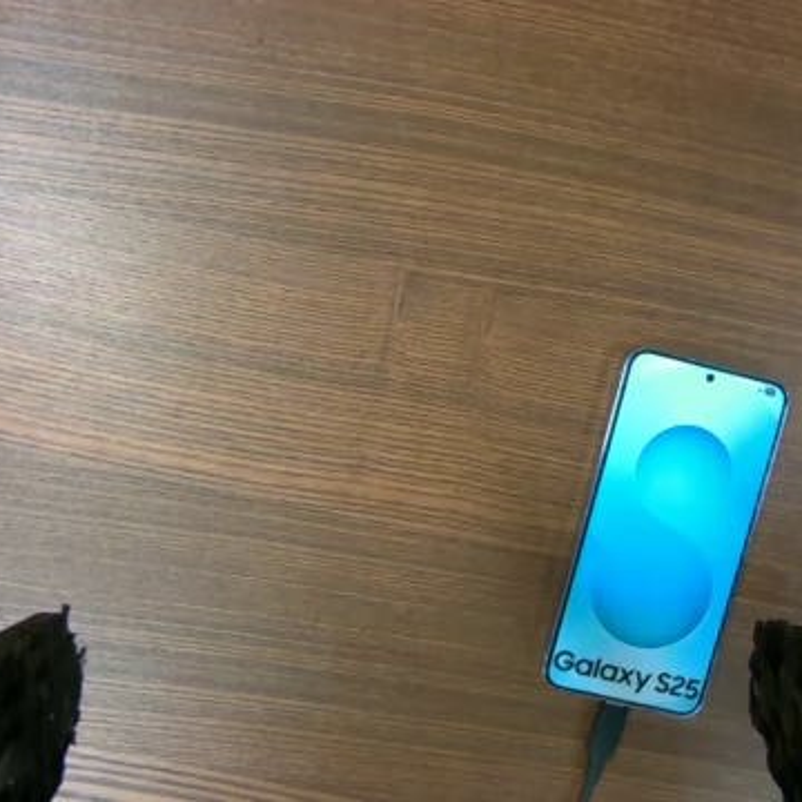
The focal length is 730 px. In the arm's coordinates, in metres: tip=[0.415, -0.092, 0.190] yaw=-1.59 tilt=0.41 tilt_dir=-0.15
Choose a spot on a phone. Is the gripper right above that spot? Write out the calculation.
Phone: pixel (698, 415)
Where the gripper would land: (397, 460)
Gap right in the picture ≈ 0.123 m
Gap up in the picture ≈ 0.020 m
Picture right, in the arm's axes = (cos(yaw), sin(yaw)) = (cos(-1.59), sin(-1.59)) = (-0.019, -1.000)
Picture up, in the arm's axes = (-sin(yaw), cos(yaw)) = (1.000, -0.019)
Move = gap right · picture right + gap up · picture up = 0.123 · (-0.019, -1.000) + 0.020 · (1.000, -0.019) = (0.018, -0.123) m
Target = tip + move = (0.415, -0.092) + (0.018, -0.123) = (0.433, -0.215) m
Distance to move = √(0.018² + (-0.123)²) = 0.124 m
Lined up (within 0.02 m)? 0.124 ≥ 0.02, so no
